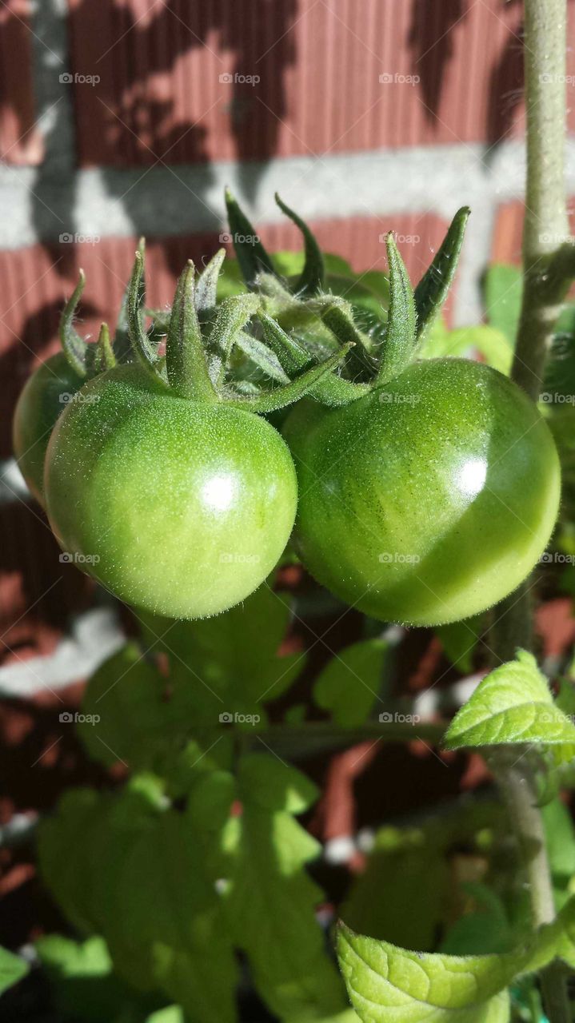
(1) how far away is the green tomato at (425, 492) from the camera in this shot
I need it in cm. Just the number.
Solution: 20
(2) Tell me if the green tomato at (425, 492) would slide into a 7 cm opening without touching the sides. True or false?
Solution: true
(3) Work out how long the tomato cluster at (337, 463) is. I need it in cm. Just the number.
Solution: 8
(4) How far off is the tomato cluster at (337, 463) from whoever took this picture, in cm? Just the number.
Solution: 20
